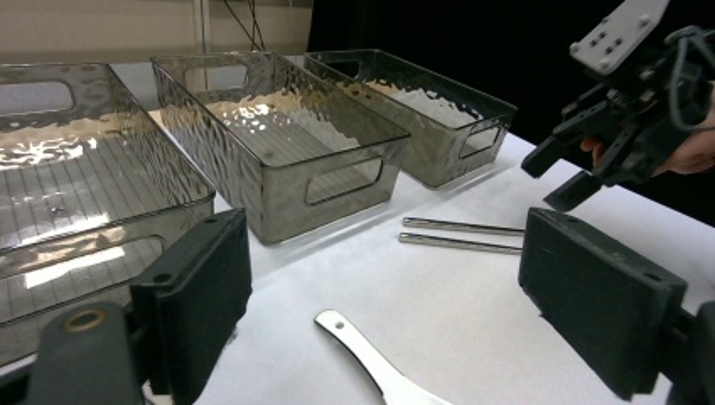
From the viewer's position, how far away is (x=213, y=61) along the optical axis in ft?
1.452

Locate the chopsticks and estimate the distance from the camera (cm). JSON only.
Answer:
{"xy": [457, 242], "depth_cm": 34.2}

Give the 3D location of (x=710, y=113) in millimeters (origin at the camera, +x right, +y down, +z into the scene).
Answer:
(262, -65, 268)

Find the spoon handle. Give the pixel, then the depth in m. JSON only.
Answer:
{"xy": [371, 363], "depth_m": 0.227}

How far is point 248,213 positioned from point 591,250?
26.6 cm

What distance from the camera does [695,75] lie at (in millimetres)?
252

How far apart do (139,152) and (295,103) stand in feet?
0.652

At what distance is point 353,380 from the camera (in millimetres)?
221

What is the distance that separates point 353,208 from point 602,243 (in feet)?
0.901

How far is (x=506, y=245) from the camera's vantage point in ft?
1.175

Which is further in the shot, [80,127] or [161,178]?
[80,127]

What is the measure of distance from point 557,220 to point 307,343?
18.9 centimetres

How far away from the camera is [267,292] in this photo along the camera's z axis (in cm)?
26.2

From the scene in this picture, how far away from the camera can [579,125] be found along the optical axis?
32.6cm

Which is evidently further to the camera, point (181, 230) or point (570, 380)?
point (570, 380)

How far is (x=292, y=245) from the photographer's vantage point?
1.001 feet

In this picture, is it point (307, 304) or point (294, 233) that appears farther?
point (294, 233)

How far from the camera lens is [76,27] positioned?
2.222ft

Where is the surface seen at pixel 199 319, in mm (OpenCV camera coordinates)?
(-30, 22, 69)
